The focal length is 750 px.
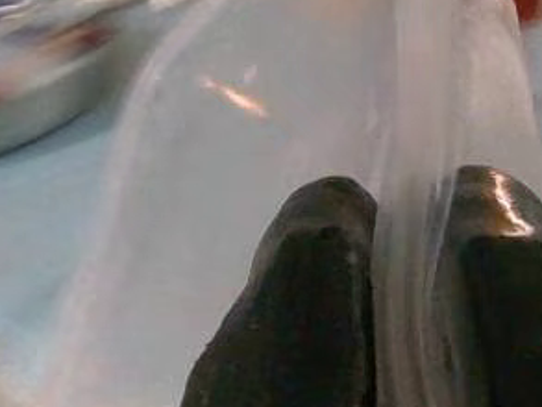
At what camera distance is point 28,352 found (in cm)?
21.8

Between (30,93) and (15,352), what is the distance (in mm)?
128

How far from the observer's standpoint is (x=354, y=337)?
64 millimetres

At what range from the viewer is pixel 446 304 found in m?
0.071

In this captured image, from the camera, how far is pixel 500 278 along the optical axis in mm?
67

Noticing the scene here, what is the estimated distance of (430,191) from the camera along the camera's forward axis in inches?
3.43

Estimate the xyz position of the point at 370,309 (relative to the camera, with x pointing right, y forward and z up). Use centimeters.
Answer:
(0.9, 6.8, -1.0)

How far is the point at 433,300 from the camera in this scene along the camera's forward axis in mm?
74

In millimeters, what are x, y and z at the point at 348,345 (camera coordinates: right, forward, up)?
(7, 63, -12)

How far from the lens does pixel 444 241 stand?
0.077m

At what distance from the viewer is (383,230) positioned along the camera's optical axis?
0.268 feet

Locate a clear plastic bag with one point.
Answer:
(298,60)
